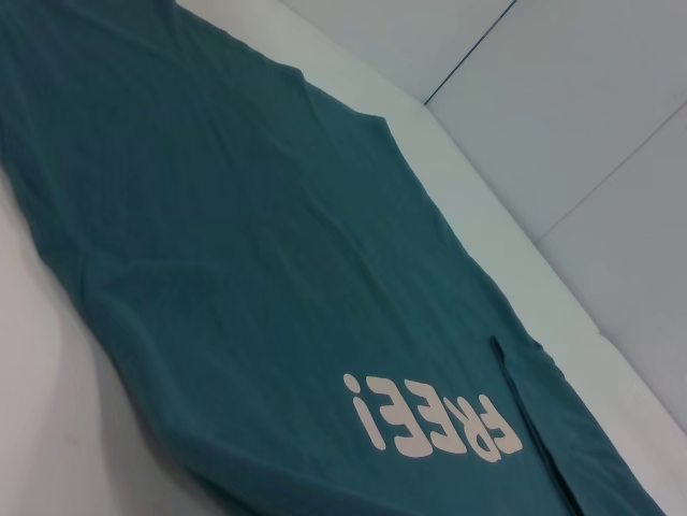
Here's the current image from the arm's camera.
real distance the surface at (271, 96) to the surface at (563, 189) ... 58.2cm.
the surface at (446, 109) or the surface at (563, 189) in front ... The surface at (563, 189).
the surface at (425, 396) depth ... 43.0cm.
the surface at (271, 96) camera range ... 66.1cm.
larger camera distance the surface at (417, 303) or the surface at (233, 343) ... The surface at (417, 303).
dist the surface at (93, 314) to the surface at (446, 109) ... 107.4cm.
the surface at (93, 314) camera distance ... 28.3cm.
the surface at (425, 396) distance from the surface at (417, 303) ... 12.0cm.
